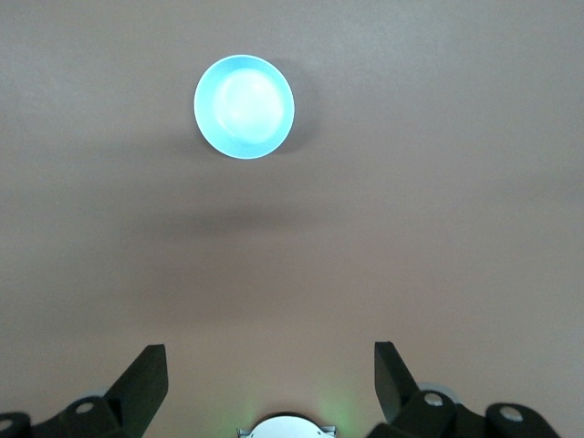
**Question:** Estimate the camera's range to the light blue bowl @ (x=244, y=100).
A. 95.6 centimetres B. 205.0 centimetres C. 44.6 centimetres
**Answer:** C

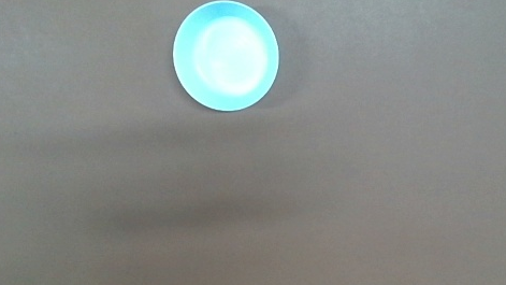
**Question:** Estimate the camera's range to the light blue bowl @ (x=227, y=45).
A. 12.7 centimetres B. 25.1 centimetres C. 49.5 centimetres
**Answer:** C

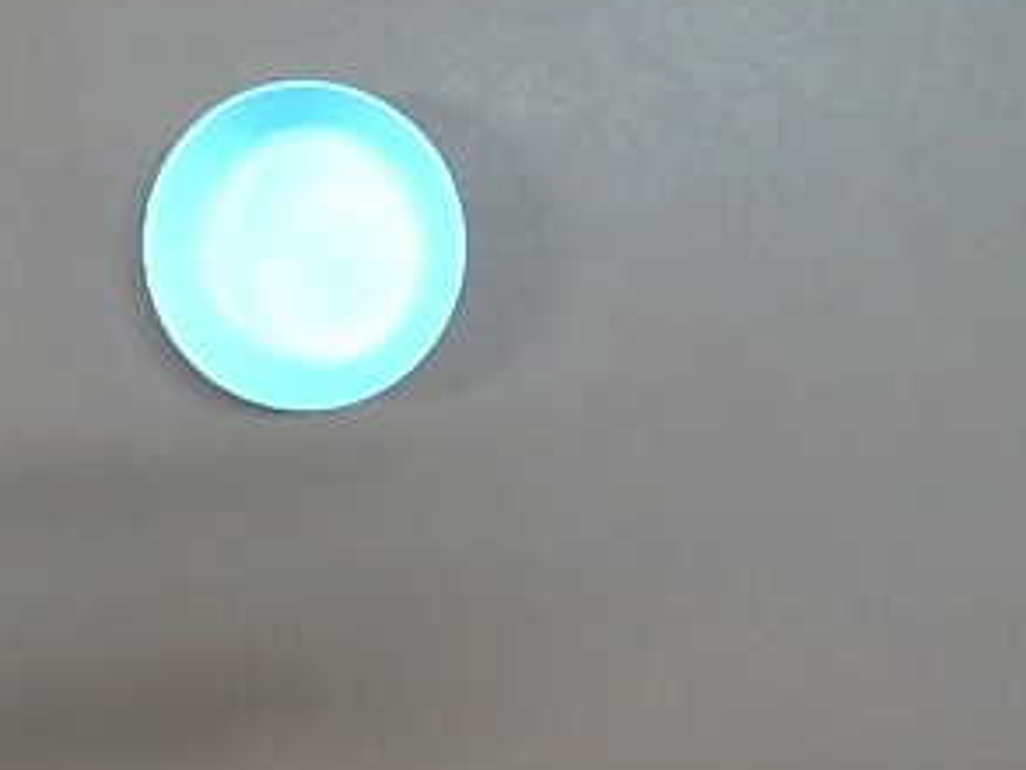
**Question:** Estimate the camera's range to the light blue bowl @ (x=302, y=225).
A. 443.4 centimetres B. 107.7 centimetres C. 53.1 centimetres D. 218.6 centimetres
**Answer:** C

